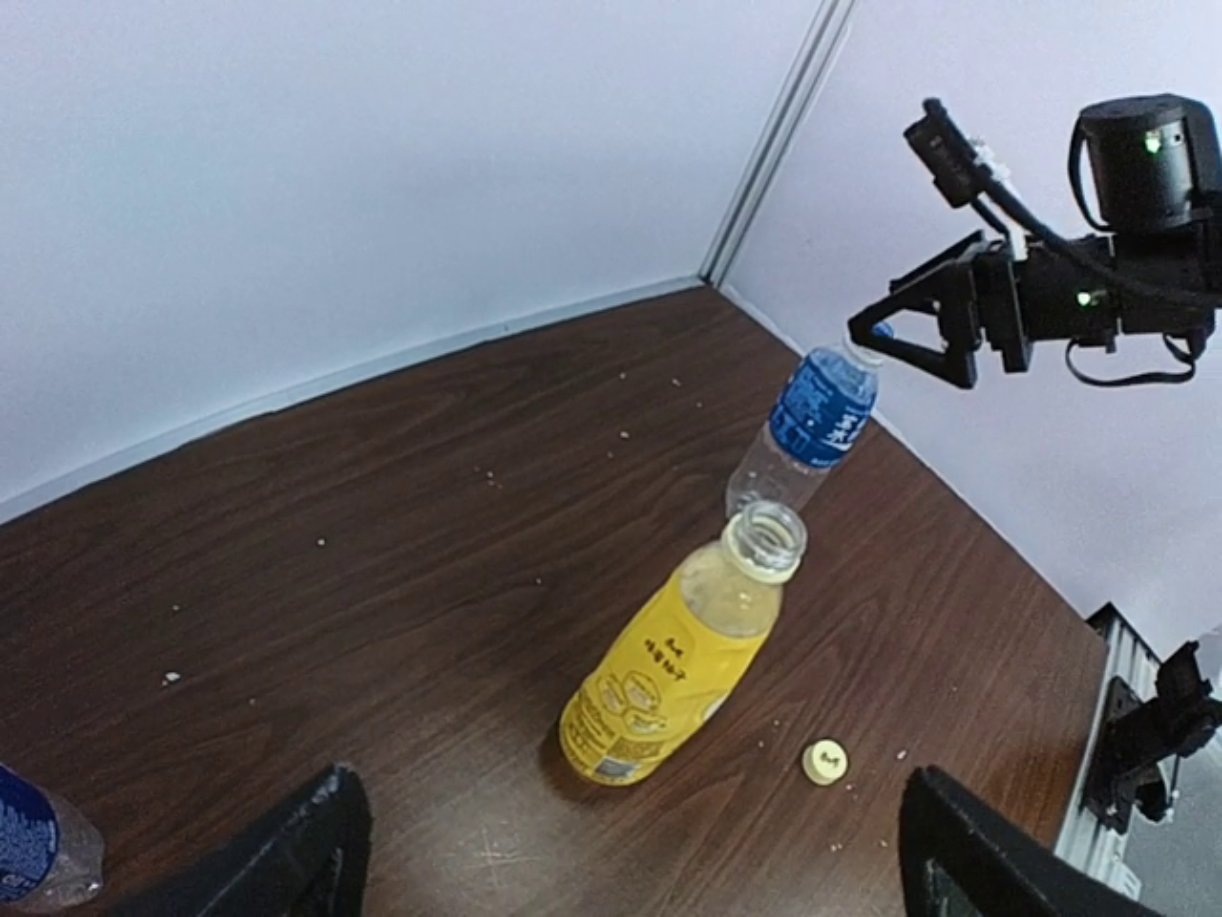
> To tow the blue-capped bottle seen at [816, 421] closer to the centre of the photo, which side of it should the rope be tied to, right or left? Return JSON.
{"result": "left"}
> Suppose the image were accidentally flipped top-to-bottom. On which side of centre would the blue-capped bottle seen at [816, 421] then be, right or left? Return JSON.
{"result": "right"}
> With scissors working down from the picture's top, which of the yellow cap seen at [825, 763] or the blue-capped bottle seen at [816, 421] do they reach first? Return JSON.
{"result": "the blue-capped bottle"}
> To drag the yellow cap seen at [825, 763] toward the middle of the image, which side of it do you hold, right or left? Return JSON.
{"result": "left"}
